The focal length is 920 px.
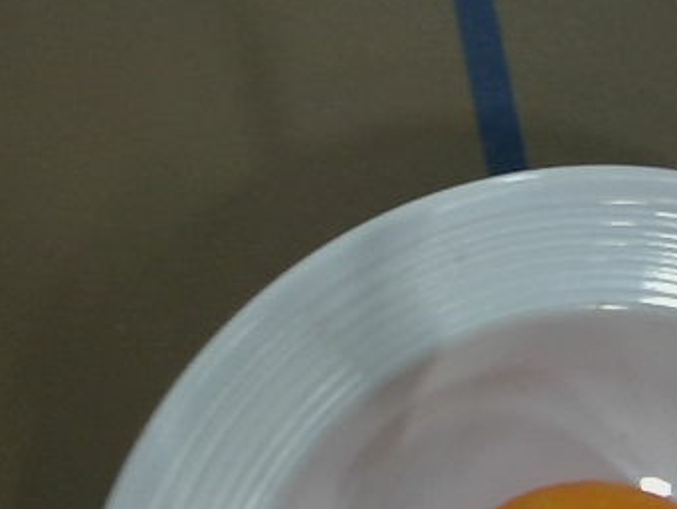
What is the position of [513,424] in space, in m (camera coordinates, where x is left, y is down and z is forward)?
(-0.040, 0.038, 0.213)

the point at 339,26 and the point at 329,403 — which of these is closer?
the point at 329,403

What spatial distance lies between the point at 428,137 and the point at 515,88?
2.5cm

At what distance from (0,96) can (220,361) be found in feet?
0.273

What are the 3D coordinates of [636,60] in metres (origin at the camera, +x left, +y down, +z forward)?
(-0.074, -0.048, 0.227)

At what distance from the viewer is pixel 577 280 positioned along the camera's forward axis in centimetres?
19.7

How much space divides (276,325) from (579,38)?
0.106 meters

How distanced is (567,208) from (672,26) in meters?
0.071

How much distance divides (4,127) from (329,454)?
105 millimetres

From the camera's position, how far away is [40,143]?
21.1 centimetres

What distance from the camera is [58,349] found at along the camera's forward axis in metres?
0.214

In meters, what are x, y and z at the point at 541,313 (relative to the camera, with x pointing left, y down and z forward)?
(-0.043, 0.013, 0.199)

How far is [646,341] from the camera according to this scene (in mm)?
206

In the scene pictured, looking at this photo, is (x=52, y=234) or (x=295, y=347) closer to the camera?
(x=295, y=347)

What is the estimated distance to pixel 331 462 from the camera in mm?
199

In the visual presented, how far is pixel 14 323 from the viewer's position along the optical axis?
0.213m

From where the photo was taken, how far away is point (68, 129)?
0.212 meters

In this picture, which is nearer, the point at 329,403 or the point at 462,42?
the point at 329,403

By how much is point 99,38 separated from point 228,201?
49 millimetres

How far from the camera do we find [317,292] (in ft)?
0.614

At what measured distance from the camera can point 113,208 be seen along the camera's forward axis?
0.214 meters
